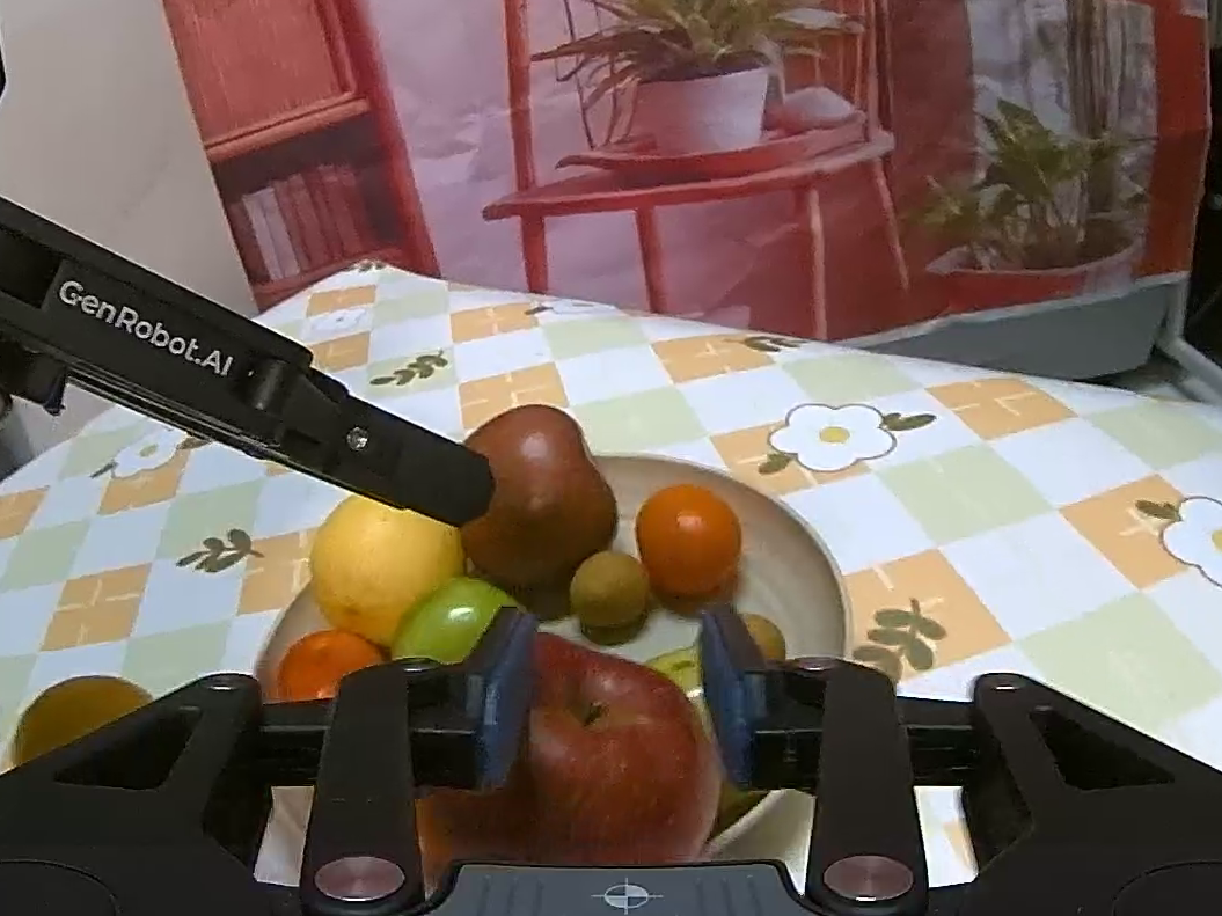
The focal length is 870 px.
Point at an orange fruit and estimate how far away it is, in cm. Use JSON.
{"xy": [685, 525], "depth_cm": 28.8}
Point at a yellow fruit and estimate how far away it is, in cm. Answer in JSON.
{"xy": [375, 562], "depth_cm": 27.1}
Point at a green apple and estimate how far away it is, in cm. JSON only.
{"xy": [439, 629], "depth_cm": 24.8}
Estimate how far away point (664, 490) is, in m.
0.304
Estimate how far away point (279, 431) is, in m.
0.147
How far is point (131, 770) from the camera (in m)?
0.072
